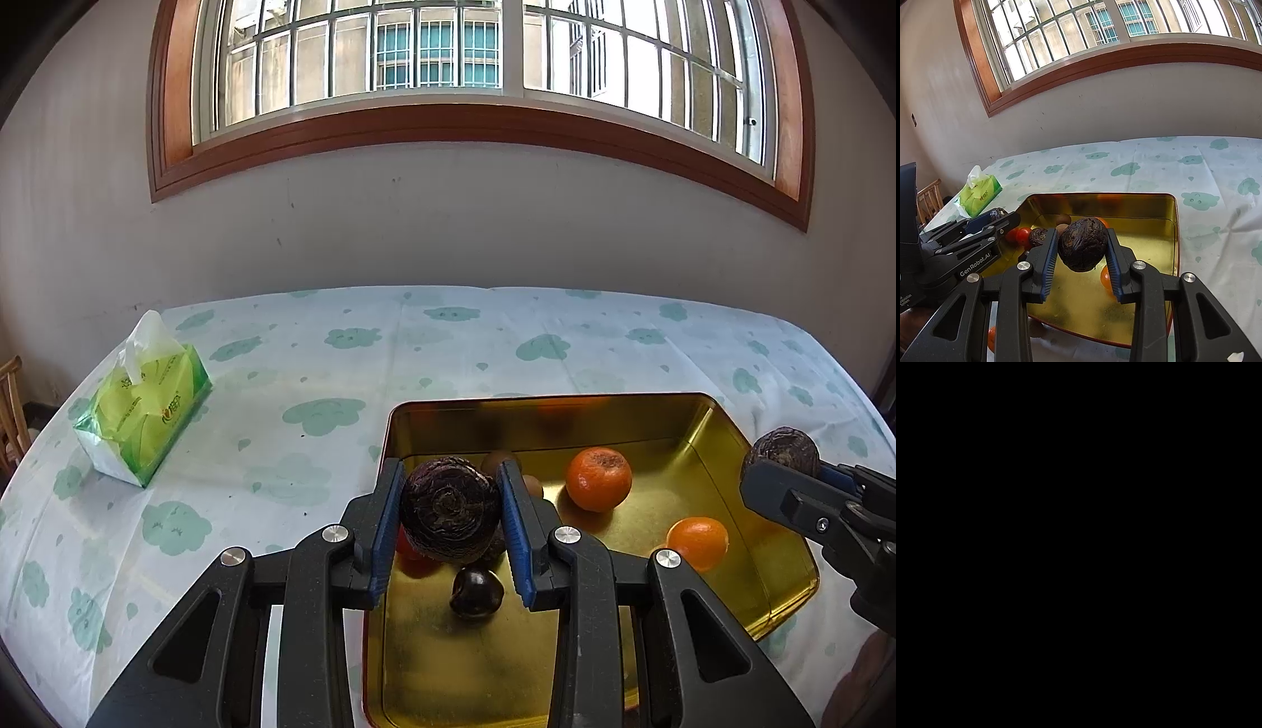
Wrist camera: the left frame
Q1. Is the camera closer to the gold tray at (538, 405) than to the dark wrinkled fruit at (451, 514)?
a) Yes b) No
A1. b) No

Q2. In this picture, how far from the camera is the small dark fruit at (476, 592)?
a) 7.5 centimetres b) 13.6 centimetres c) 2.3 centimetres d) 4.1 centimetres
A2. b) 13.6 centimetres

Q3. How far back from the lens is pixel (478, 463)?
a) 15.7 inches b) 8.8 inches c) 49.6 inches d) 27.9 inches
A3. b) 8.8 inches

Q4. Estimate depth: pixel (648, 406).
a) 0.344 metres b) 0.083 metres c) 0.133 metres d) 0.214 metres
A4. d) 0.214 metres

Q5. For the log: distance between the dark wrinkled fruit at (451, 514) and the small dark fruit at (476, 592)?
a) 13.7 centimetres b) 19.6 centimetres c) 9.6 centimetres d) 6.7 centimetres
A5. d) 6.7 centimetres

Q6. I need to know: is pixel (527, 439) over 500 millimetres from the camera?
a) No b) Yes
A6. a) No

